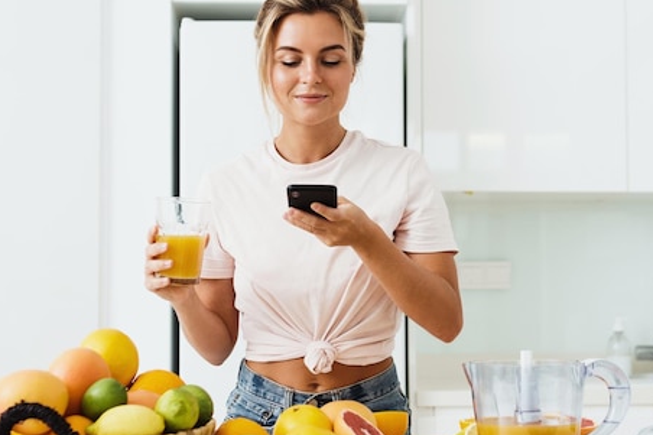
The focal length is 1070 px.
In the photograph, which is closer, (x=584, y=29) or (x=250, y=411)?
(x=250, y=411)

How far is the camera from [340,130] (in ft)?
6.51

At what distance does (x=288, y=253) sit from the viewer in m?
1.90

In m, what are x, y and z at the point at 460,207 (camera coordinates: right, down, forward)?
(0.42, -0.03, 3.33)

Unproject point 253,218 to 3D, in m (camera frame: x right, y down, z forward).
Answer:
(-0.13, 0.00, 1.93)

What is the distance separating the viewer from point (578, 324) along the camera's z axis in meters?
3.34

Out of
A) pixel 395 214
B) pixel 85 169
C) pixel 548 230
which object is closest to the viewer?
pixel 395 214

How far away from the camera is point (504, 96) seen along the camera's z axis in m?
2.97

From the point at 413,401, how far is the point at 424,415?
6cm

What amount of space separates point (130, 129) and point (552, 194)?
1.19 meters

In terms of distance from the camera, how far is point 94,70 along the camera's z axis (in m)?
2.78

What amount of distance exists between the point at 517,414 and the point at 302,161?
32.9 inches

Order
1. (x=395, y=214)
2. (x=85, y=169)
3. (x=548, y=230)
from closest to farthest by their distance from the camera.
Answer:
(x=395, y=214), (x=85, y=169), (x=548, y=230)

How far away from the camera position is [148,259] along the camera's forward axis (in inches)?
58.8

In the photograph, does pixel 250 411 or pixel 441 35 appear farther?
pixel 441 35

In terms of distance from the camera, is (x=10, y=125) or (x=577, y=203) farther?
(x=577, y=203)

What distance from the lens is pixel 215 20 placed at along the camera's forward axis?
300cm

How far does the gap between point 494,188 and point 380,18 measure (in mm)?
569

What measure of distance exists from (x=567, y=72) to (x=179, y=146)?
1.09 meters

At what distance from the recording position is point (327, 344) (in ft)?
6.08

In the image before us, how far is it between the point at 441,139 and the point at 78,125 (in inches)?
38.0

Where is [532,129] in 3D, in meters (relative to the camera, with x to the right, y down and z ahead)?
(0.57, -0.24, 2.95)

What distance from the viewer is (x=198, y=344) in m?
1.90
